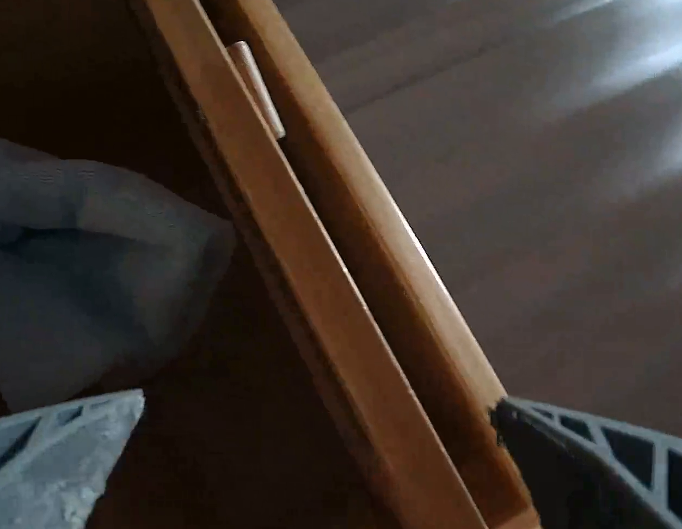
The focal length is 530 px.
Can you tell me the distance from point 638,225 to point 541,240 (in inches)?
9.22

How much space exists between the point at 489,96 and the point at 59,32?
1.072 m

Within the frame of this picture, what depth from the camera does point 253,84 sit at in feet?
0.649

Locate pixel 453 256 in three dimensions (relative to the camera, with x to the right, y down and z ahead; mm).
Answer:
(236, -15, 1107)

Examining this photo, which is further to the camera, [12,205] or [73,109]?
[73,109]

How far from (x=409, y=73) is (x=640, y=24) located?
668 mm

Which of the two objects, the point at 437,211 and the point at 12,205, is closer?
the point at 12,205

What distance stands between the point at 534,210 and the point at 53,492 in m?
1.174

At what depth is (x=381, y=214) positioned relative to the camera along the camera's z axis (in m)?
0.208

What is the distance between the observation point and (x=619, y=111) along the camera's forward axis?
48.56 inches

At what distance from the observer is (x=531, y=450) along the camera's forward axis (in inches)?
3.79

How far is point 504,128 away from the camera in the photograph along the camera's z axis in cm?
120.5

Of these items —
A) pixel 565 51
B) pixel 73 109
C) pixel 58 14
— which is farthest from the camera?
pixel 565 51

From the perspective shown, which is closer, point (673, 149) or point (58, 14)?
point (58, 14)

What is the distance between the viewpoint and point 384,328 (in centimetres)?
21.2

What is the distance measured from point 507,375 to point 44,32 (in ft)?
3.105

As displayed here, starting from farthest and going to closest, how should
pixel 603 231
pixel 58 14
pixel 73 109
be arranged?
pixel 603 231, pixel 73 109, pixel 58 14

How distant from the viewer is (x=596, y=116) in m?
1.227

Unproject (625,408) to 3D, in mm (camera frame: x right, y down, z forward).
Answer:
(547, 278, 992)

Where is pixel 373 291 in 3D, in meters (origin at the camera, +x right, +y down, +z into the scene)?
(0.013, 0.011, 0.213)

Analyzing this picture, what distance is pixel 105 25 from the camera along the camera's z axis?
1.148 ft

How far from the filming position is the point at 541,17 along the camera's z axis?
1.296 metres

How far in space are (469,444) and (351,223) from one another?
9.5cm
